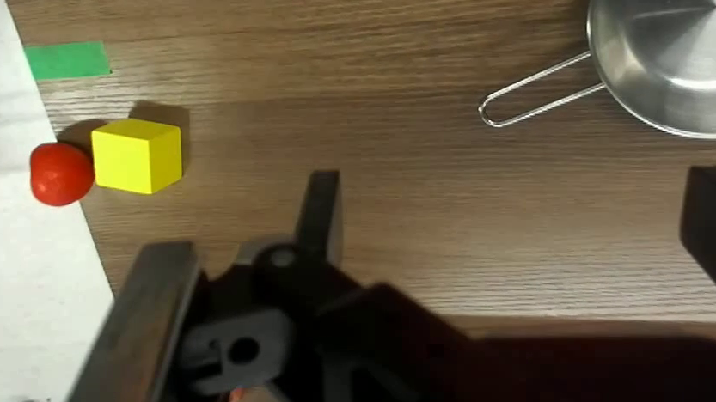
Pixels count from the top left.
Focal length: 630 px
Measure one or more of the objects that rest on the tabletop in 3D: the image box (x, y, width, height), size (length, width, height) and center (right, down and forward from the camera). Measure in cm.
1. yellow cube: [91, 119, 91, 75], [4.8, 4.1, 3.2], [-14.2, -3.4, 42.5] cm
2. red ball: [30, 143, 65, 63], [3.8, 3.3, 3.7], [-19.6, -2.4, 44.3] cm

